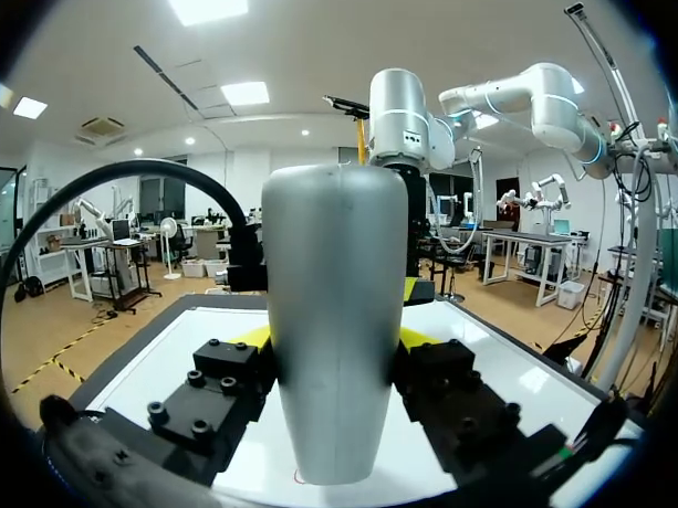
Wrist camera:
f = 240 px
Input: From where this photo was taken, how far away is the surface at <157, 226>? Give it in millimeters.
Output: About 4000 mm
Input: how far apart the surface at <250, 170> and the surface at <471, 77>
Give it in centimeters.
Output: About 445 cm
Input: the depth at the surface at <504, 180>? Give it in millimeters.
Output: About 4681 mm
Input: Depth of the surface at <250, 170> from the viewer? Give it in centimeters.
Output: About 455 cm
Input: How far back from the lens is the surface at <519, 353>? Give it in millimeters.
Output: About 255 mm
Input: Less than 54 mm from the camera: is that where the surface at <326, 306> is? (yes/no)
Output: No
